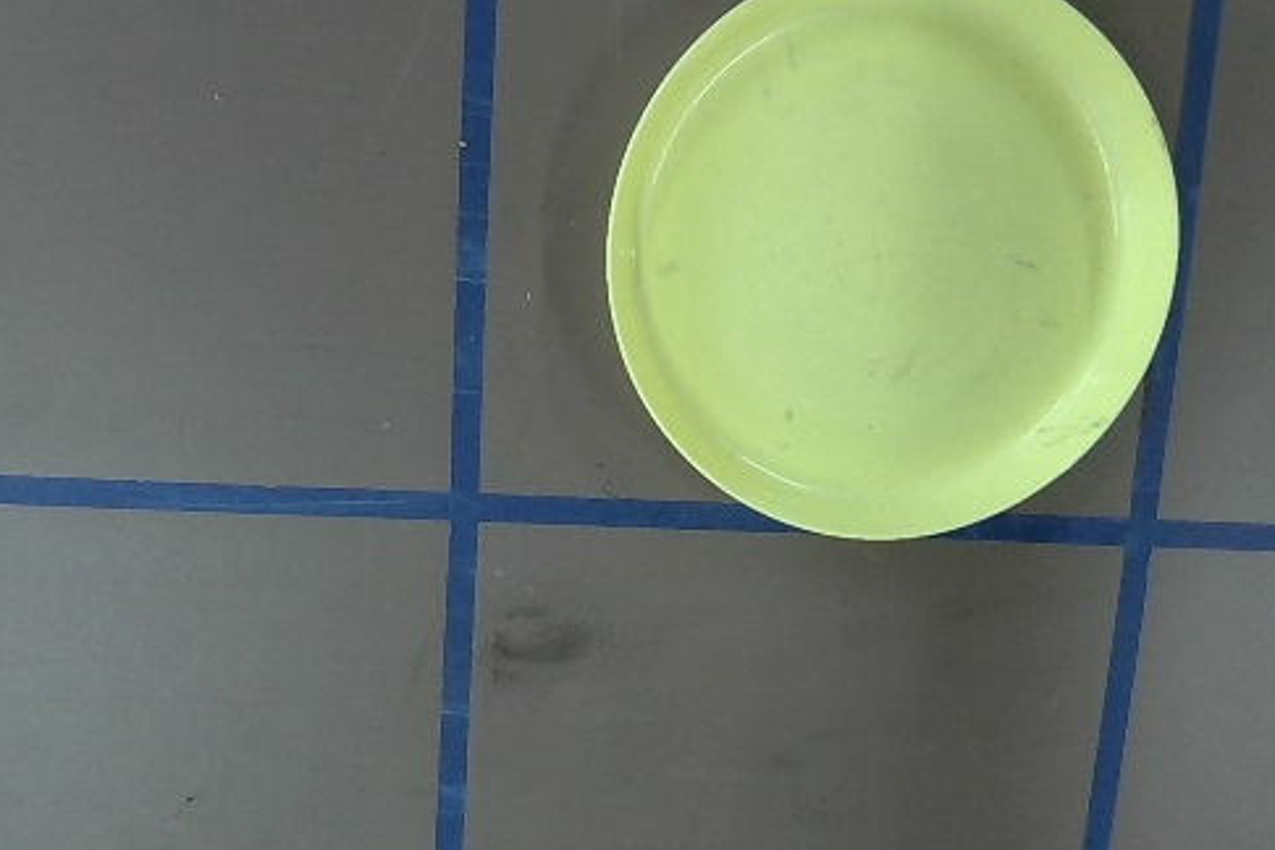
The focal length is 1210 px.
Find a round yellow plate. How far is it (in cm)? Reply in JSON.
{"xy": [895, 216], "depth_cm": 39.9}
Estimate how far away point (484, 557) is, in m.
0.418
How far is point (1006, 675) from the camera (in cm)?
43.4
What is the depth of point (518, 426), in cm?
41.0
